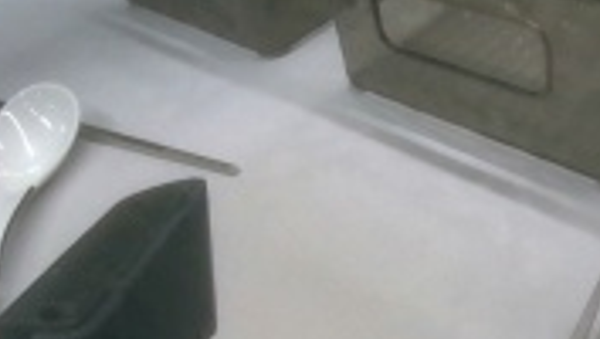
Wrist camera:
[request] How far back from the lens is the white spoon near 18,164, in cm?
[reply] Looks like 34.7 centimeters.
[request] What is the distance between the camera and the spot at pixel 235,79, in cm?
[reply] 38.2 centimeters or so.
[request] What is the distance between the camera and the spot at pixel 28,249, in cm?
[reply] 31.2 centimeters, roughly.
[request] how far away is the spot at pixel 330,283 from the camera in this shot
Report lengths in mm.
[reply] 259 millimeters.
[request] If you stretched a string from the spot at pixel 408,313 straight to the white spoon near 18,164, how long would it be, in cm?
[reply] Somewhere around 19.9 centimeters.
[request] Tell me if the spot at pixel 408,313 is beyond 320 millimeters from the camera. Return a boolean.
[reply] false
